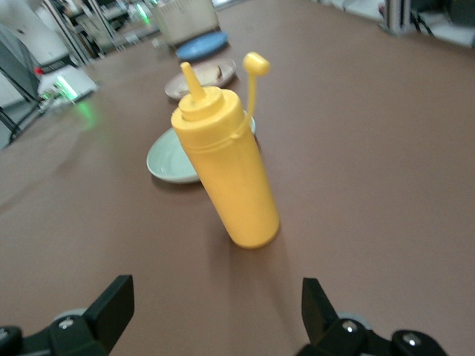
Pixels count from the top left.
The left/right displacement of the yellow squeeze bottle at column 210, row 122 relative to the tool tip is 10 mm left.
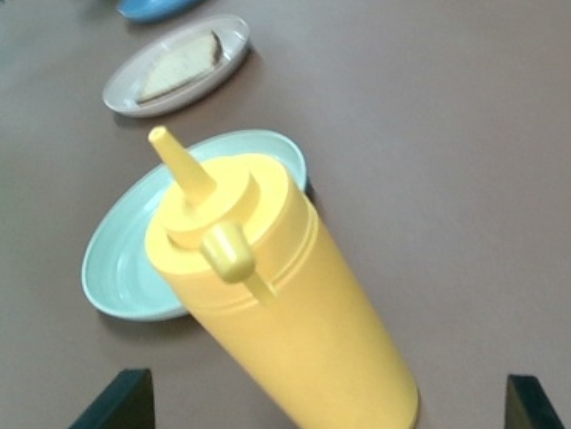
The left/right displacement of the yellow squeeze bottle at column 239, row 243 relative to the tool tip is 35 mm left.
